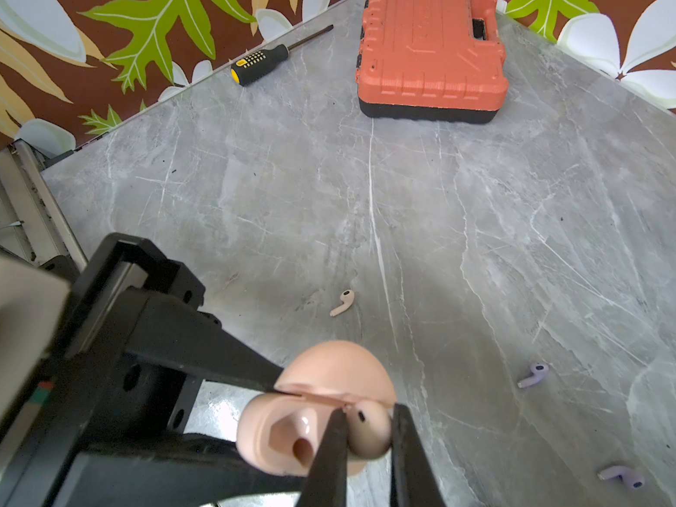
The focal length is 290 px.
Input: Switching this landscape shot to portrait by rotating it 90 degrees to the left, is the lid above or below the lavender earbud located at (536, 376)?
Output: below
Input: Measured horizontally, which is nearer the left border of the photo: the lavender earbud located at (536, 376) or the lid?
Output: the lid
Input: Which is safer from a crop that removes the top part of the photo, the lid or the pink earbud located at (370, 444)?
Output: the pink earbud
